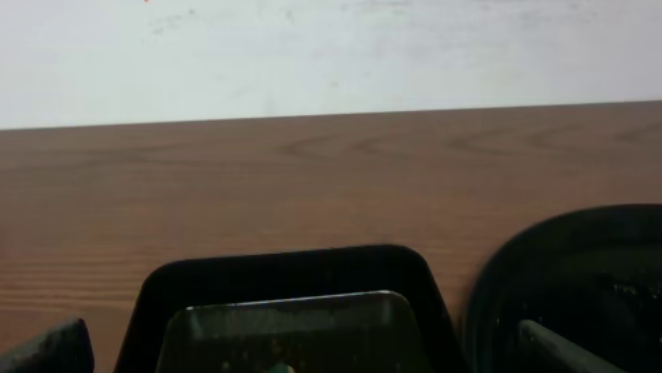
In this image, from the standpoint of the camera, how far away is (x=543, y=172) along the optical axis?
0.474m

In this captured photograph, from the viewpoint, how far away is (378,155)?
0.510m

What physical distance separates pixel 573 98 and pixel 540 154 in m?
0.166

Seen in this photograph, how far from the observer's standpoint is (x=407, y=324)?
0.305 meters

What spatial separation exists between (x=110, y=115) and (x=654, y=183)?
0.643m

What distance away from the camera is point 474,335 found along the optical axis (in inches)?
11.36

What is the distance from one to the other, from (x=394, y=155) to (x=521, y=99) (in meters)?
0.225

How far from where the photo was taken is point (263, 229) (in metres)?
0.399

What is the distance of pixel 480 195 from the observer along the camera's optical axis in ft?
1.439

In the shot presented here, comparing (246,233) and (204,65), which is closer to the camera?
(246,233)

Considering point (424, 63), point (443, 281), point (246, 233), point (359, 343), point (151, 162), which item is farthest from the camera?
point (424, 63)

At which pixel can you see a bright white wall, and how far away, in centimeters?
[406, 21], 55.0 centimeters

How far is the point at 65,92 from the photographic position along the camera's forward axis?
574 mm

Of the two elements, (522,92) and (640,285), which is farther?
(522,92)

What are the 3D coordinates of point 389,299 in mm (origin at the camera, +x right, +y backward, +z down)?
(42, -323, 81)

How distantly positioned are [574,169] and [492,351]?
276mm

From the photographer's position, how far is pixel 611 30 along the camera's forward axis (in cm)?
57.0

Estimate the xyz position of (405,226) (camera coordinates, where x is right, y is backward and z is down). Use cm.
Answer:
(6.4, -40.0, 3.6)
